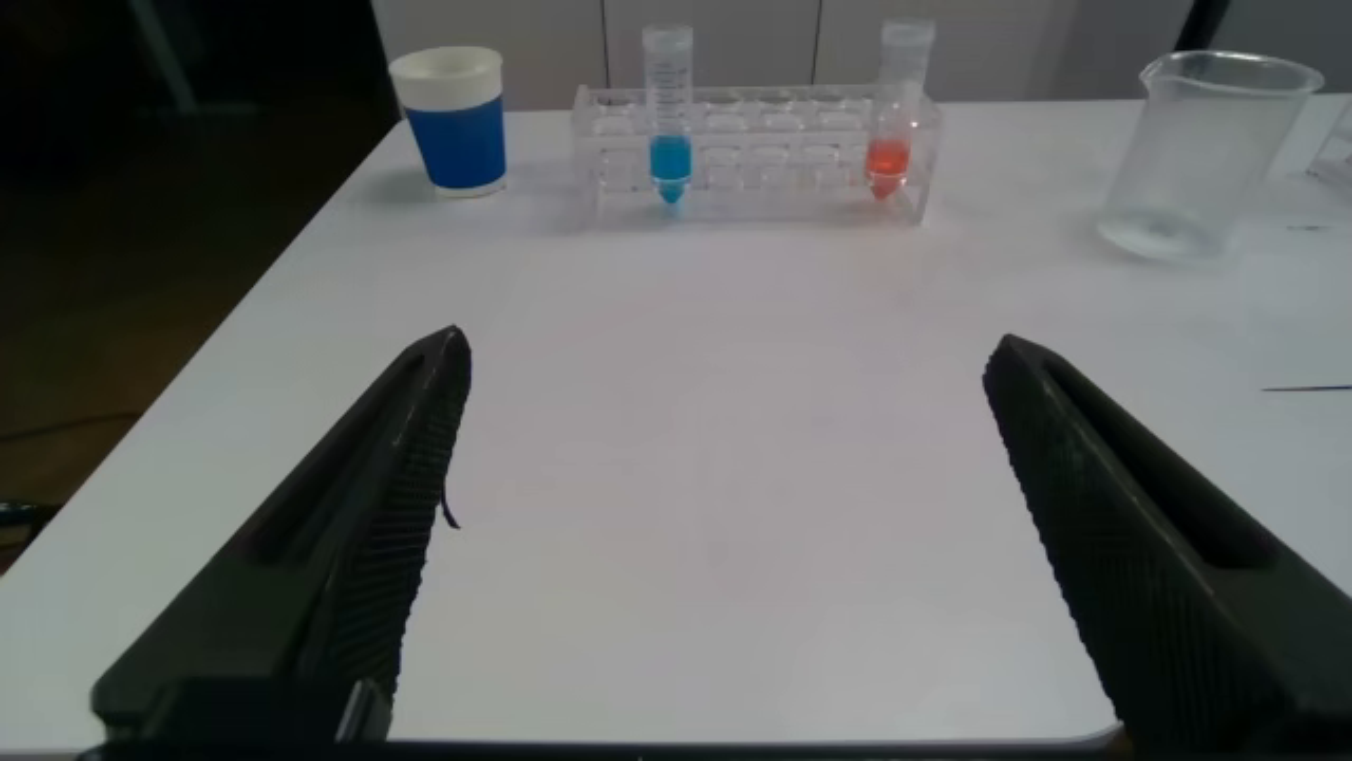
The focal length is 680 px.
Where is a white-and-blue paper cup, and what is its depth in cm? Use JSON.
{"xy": [448, 77], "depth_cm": 45.2}
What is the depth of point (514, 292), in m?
0.41
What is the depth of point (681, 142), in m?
0.44
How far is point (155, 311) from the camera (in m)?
1.80
